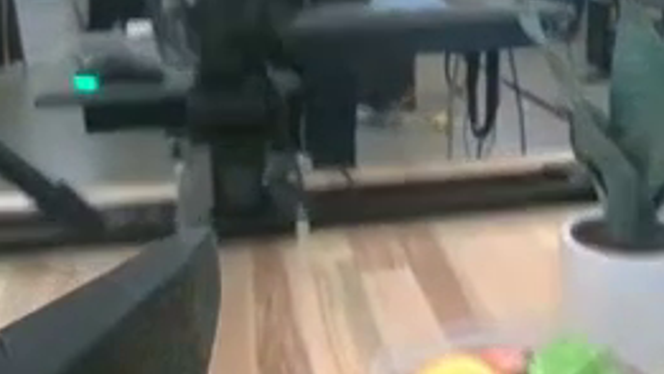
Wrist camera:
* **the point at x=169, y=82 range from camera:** 114 centimeters
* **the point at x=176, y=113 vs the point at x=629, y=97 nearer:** The point at x=629, y=97
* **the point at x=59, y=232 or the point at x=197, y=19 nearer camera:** The point at x=197, y=19
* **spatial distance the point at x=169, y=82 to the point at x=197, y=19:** 57 centimeters
